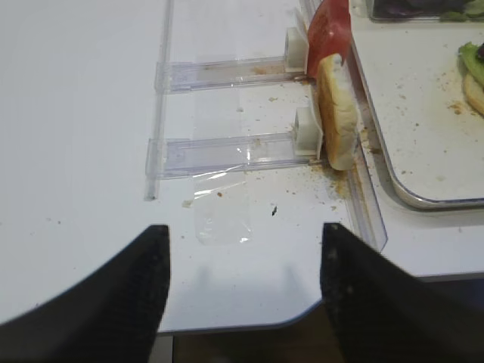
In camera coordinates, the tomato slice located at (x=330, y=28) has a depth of 0.324 metres.
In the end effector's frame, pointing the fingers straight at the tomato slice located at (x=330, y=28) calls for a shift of 0.077 metres to the right and 0.062 metres up.
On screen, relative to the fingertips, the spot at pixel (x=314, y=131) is higher.
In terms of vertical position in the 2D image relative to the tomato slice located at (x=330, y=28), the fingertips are further down.
